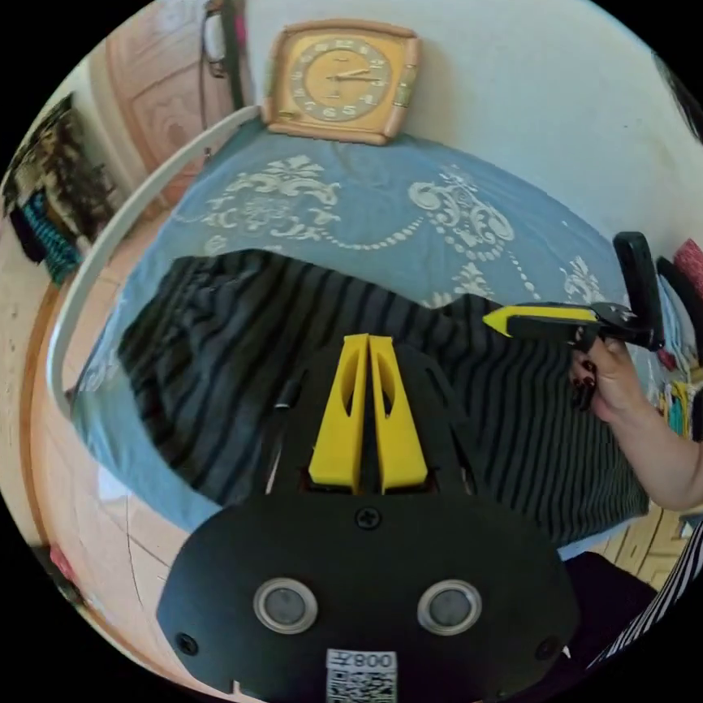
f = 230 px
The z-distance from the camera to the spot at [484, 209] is 0.428 meters.
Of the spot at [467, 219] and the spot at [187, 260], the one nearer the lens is the spot at [187, 260].
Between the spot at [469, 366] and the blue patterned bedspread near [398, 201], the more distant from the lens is the blue patterned bedspread near [398, 201].
